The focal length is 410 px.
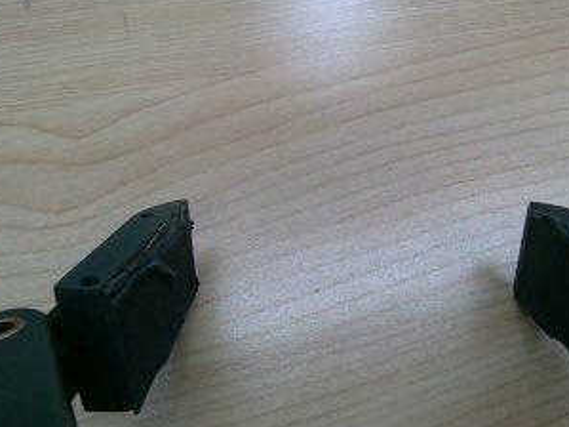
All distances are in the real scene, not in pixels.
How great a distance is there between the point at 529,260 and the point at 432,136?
0.051m

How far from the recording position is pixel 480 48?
0.133 m

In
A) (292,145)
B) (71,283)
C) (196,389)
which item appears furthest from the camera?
(292,145)

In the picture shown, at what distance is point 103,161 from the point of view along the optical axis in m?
0.122

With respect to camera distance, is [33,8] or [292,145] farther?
[33,8]

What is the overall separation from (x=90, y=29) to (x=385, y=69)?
10.2 centimetres

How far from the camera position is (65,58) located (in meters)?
0.142

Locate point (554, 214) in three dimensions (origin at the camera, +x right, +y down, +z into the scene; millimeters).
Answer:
(51, 0, 74)

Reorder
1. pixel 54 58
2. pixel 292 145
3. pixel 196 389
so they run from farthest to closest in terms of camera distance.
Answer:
1. pixel 54 58
2. pixel 292 145
3. pixel 196 389

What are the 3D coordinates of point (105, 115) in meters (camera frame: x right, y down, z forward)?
(-0.054, -0.030, 0.130)

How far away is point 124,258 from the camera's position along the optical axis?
6.7 centimetres

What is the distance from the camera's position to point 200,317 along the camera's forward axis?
9.9cm

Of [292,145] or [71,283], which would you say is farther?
[292,145]

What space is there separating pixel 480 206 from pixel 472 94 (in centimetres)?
4.0

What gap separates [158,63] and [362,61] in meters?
0.066

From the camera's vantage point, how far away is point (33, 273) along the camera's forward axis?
107mm

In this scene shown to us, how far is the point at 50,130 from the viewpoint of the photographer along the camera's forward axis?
0.420 ft

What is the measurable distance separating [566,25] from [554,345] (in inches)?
4.39

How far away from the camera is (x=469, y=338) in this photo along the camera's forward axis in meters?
0.092

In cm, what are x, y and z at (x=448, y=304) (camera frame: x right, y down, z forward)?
(3.9, 2.2, 9.6)

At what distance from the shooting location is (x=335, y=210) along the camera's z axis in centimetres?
10.9

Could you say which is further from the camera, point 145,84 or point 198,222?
point 145,84
